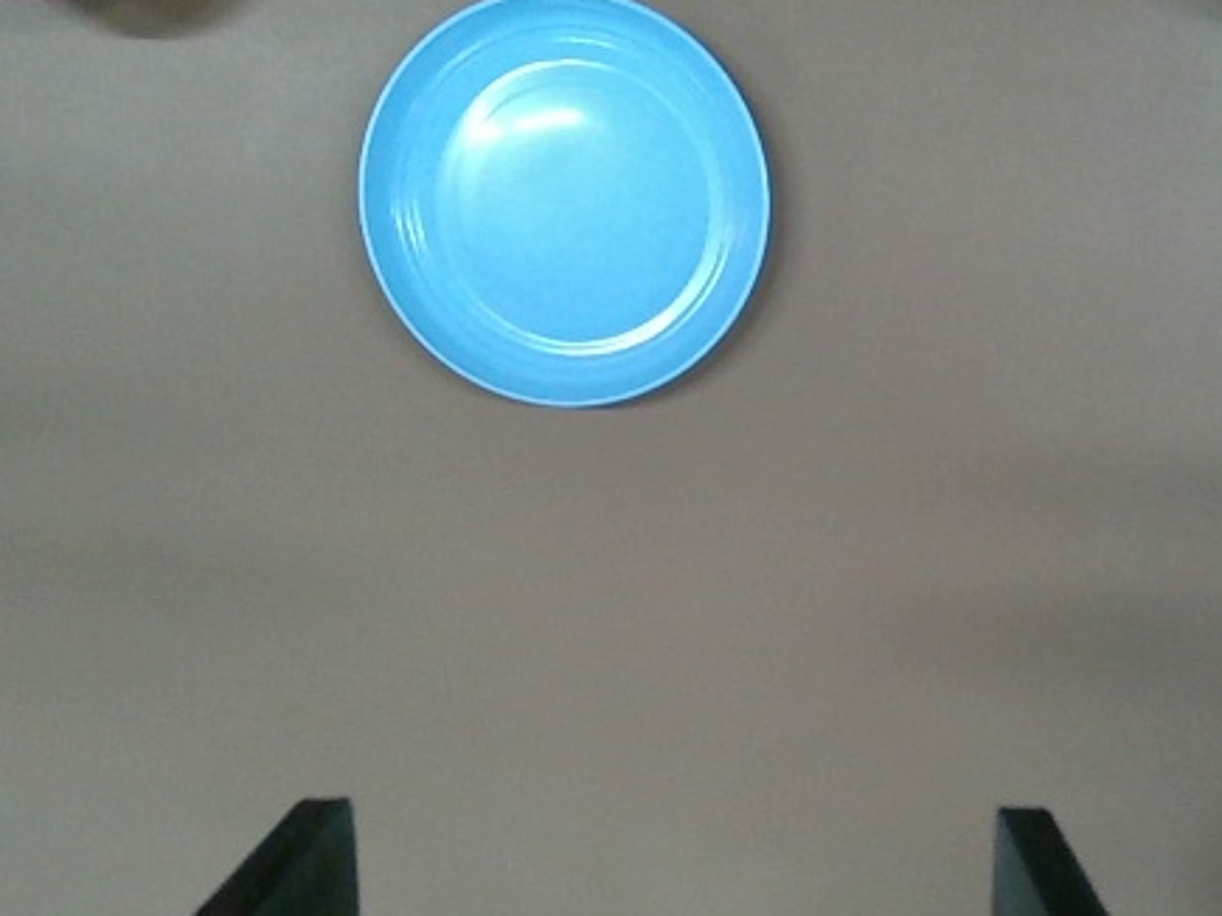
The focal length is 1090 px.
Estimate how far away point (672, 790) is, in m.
0.614
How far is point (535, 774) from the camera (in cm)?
61.4
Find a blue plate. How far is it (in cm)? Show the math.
Location: (566, 172)
Endpoints: (360, 198), (768, 198)
Apparent size = 768 − 360 = 408 px
Physical size ≈ 19.9 cm
Depth = focal length × physical size ÷ apparent size = 1090 × 19.9 ÷ 408 = 53.2 cm
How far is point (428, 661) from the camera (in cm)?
60.0
